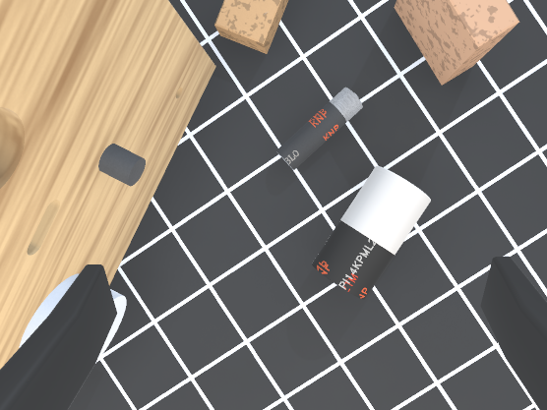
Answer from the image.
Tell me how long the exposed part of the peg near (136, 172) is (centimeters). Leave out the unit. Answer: 1.3
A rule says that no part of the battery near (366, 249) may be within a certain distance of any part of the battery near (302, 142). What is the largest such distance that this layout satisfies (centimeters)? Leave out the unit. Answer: 2.9
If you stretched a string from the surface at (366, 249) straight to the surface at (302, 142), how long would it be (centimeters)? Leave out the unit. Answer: 6.6
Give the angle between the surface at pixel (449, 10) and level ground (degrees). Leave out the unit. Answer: 89
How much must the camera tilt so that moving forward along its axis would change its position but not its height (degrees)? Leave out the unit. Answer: 84
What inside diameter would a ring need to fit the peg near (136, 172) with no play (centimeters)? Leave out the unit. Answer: 1.3
